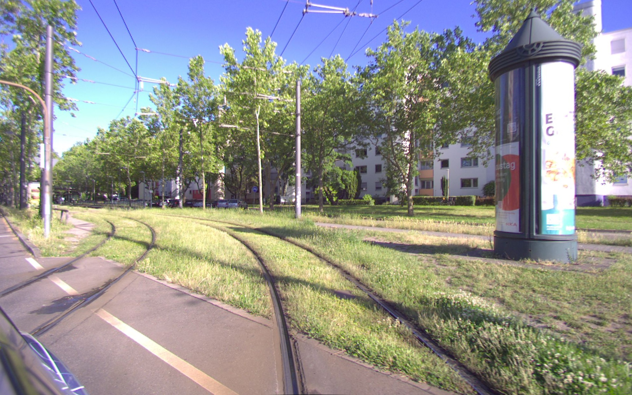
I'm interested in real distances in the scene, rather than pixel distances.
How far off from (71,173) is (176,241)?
8214cm

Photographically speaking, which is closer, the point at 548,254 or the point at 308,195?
the point at 548,254

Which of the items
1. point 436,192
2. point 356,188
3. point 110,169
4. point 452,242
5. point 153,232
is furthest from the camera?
point 110,169

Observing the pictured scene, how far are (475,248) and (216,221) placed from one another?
1280 centimetres

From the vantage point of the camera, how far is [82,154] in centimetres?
6284

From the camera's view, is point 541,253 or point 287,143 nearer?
point 541,253

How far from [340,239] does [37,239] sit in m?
8.56

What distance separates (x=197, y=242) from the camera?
350 inches

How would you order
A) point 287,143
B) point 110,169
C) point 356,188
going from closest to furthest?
point 287,143 → point 356,188 → point 110,169

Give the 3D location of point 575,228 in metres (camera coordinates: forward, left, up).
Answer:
(6.52, -5.25, -0.63)

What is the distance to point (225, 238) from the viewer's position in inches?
397

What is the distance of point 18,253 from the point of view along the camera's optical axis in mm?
7747

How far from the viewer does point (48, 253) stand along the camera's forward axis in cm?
794

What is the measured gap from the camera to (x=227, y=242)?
375 inches

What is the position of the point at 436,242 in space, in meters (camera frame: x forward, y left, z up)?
(9.26, -3.53, -1.25)

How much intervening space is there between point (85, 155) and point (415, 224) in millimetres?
69024

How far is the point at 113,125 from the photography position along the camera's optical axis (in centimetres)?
4360

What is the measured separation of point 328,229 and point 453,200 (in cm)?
3356

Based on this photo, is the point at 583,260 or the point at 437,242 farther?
the point at 437,242

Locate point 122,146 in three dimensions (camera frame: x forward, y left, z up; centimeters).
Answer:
(4486, 2569, 658)

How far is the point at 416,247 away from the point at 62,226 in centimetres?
1463

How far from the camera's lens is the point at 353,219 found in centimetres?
1681

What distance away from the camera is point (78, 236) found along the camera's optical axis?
11583 millimetres
